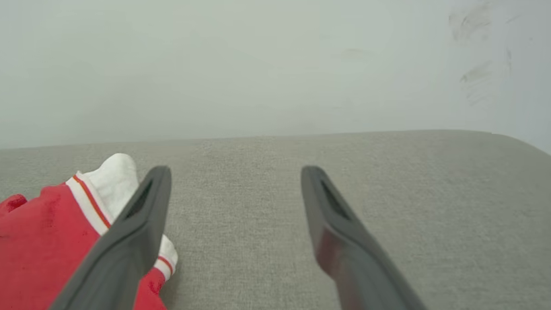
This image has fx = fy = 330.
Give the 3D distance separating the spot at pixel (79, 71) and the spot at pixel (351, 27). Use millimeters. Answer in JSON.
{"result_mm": 485}
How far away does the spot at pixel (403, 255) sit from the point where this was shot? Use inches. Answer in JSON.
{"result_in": 10.0}
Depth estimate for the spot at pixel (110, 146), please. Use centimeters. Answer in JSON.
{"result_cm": 42.2}
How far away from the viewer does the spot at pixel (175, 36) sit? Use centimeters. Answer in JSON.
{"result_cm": 54.3}
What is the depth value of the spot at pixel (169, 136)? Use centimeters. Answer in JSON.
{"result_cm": 63.0}
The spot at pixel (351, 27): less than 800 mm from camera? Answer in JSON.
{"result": true}
